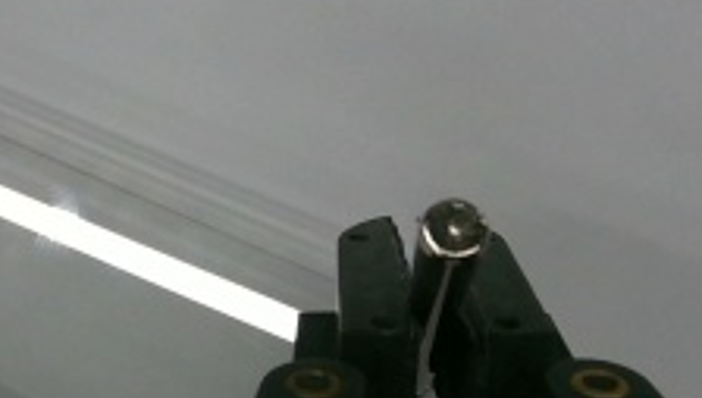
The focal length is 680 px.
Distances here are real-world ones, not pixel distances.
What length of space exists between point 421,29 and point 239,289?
7.0cm

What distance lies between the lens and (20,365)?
122 millimetres

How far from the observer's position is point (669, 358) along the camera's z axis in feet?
0.394

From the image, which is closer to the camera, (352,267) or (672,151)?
(352,267)

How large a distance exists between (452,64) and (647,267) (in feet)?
0.190

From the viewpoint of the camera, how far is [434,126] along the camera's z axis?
142mm

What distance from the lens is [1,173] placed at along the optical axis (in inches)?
5.47

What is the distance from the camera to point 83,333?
12.4cm

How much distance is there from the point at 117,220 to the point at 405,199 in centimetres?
5.7

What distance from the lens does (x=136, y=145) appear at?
0.141 meters

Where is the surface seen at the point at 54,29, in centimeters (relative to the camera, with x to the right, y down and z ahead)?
(-6.6, -3.8, 15.4)

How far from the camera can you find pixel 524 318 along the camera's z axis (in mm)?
79

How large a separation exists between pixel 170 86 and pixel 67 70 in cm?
2.4

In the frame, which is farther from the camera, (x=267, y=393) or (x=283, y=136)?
(x=283, y=136)

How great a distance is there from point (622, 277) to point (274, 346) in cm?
6.6

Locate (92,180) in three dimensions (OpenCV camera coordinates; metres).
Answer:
(-0.052, -0.004, 0.138)

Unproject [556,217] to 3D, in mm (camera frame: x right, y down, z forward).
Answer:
(40, 4, 132)

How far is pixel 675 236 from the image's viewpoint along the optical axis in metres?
0.130

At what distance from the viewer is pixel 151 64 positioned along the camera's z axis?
15.0 centimetres

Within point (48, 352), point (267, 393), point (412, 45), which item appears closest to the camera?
point (267, 393)

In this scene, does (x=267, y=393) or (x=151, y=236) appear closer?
(x=267, y=393)

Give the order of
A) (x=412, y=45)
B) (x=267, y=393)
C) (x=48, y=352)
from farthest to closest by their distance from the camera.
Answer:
(x=412, y=45) → (x=48, y=352) → (x=267, y=393)
